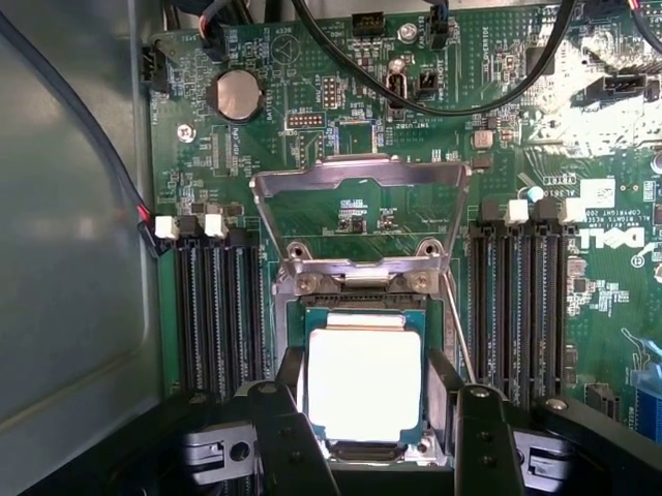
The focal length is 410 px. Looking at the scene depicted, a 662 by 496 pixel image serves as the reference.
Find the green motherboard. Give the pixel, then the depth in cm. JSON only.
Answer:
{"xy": [310, 134], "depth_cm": 17.2}

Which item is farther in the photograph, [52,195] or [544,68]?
[544,68]

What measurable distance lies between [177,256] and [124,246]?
21mm

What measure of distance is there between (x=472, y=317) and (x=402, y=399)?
51mm

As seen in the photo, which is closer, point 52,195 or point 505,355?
point 52,195

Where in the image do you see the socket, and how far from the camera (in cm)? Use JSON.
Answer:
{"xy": [363, 281], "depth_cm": 16.8}

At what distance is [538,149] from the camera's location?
0.16 metres

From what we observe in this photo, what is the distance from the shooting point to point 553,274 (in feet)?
0.54

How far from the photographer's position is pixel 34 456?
117 millimetres

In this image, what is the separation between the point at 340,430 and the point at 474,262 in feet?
0.28

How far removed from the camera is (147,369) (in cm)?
17.7

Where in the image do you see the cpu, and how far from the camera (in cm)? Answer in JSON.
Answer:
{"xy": [365, 398], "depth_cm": 13.9}

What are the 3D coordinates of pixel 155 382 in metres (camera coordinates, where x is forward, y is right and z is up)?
(0.183, -0.079, -0.059)

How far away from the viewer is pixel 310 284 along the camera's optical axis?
17.0 centimetres

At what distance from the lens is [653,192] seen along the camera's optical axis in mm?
162

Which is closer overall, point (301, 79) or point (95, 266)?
point (95, 266)

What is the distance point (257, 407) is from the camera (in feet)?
0.33

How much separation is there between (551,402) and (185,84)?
0.18 meters

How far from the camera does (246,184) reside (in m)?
0.18

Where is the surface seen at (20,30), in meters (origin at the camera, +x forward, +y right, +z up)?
(0.112, -0.086, 0.062)
